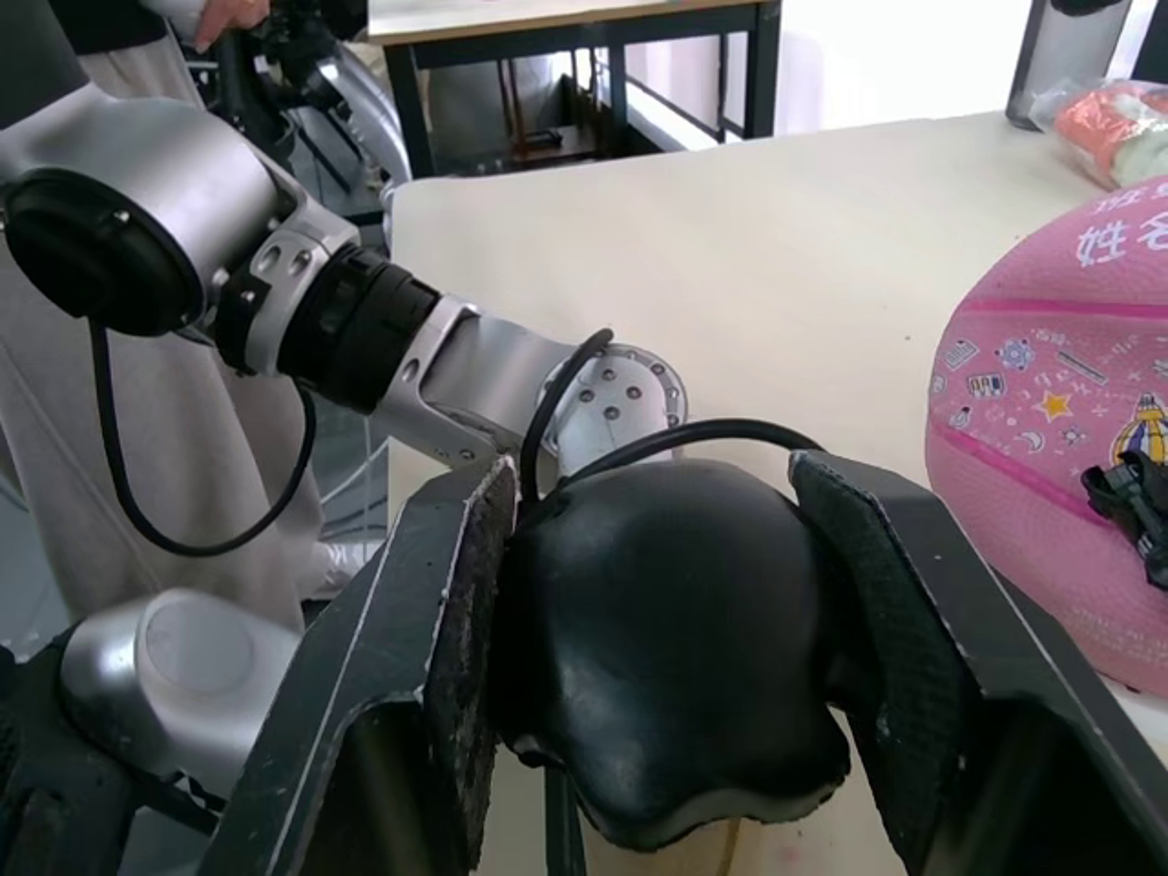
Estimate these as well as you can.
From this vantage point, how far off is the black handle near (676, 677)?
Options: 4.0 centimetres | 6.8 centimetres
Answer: 6.8 centimetres
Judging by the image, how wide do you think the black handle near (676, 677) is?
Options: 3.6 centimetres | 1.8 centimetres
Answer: 3.6 centimetres
